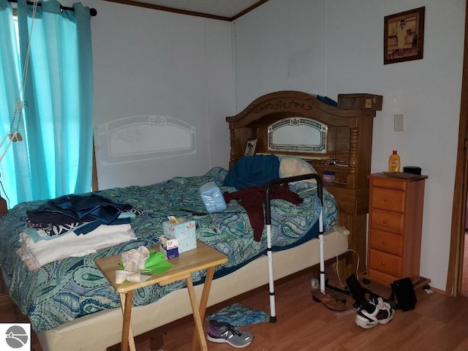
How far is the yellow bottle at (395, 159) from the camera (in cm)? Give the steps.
Endpoints: (394, 150), (394, 172)
True size: about 17.6 cm
Size in pixels = 172 - 150 = 22 px
Focal length: about 350 px
Depth = focal length * true size / size in pixels = 350 * 17.6 / 22 = 280.0 cm
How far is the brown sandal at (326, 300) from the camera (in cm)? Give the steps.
Endpoints: (311, 294), (346, 306)
True size: about 25.9 cm
Size in pixels = sqrt((346 - 311)^2 + (306 - 294)^2) = 37 px
Depth = focal length * true size / size in pixels = 350 * 25.9 / 37 = 245.0 cm
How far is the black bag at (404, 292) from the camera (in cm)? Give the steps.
Endpoints: (404, 278), (404, 311)
True size: about 23.4 cm
Size in pixels = 311 - 278 = 33 px
Depth = focal length * true size / size in pixels = 350 * 23.4 / 33 = 248.2 cm
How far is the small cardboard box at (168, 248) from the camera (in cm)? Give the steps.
Endpoints: (168, 236), (168, 259)
True size: about 10.3 cm
Size in pixels = 259 - 236 = 23 px
Depth = focal length * true size / size in pixels = 350 * 10.3 / 23 = 156.7 cm
